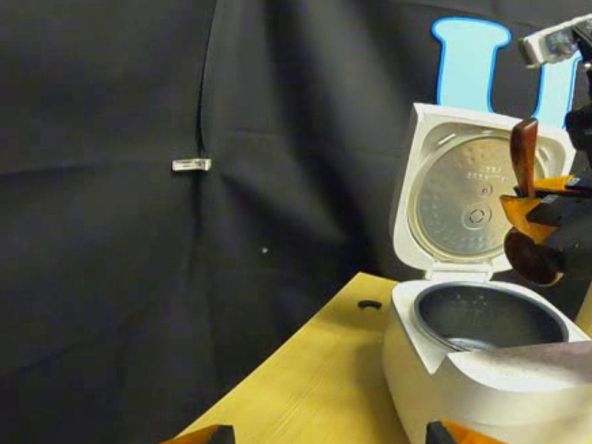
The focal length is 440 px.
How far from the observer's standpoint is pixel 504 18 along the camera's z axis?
741 millimetres

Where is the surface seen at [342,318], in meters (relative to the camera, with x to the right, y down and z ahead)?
(0.084, 0.200, 0.771)

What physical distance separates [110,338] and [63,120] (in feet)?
1.691

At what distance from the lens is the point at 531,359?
1.130 ft

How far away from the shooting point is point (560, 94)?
735 mm

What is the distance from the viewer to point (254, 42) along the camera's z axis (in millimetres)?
942

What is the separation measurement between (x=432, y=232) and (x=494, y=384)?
291mm

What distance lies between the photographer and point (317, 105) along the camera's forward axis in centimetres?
93.6

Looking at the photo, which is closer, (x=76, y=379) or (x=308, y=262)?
(x=76, y=379)

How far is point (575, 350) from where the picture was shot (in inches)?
13.77

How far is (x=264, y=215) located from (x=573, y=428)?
839mm

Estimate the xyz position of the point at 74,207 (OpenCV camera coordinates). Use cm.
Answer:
(-41.2, -3.4, 72.9)

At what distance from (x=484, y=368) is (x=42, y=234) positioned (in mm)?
714

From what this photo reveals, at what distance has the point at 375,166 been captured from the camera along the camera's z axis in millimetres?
927

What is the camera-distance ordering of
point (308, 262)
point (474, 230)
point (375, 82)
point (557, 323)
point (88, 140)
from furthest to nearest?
point (308, 262), point (375, 82), point (88, 140), point (474, 230), point (557, 323)

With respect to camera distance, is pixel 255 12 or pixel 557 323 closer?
pixel 557 323

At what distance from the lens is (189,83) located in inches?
36.03

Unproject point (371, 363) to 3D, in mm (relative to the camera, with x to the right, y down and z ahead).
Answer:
(113, 245, 623)

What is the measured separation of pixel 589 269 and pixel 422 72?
0.721 metres

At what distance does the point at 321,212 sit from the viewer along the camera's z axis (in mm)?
1005

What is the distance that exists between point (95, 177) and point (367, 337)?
595mm

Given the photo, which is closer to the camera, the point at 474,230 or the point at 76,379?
the point at 474,230

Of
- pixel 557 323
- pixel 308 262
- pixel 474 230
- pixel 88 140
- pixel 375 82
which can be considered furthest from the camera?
pixel 308 262
